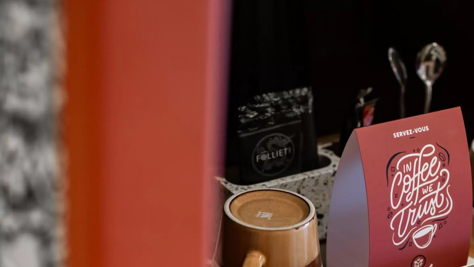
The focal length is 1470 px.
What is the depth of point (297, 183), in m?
1.220
